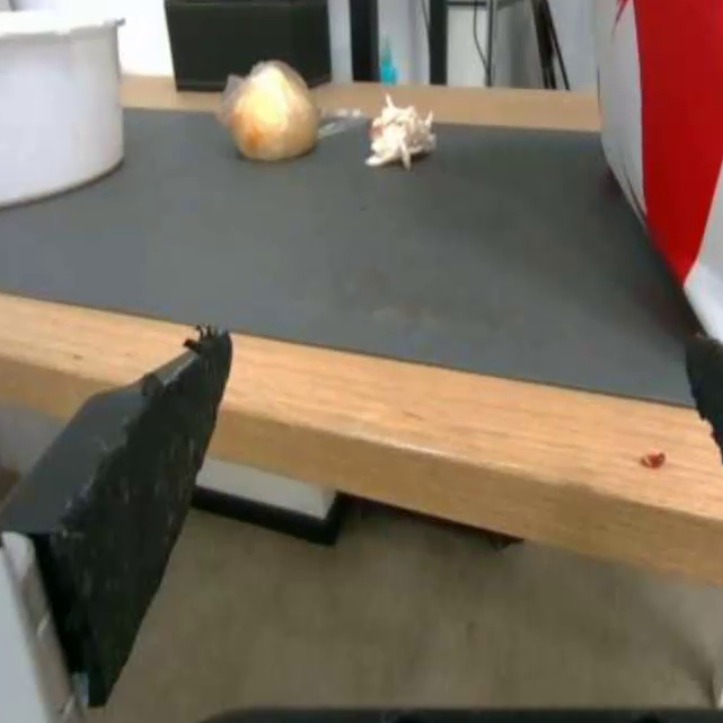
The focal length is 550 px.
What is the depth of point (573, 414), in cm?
23.0
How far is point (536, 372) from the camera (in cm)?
25.1
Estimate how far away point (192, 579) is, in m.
1.18
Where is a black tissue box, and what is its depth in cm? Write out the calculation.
Position in the image: (221, 33)
Edges: (170, 45), (329, 37)
Apparent span = √((329 - 170)² + (45 - 37)²) = 159 px
Physical span ≈ 22.8 cm
Distance = focal length · physical span / apparent span = 550 · 22.8 / 159 = 78.9 cm
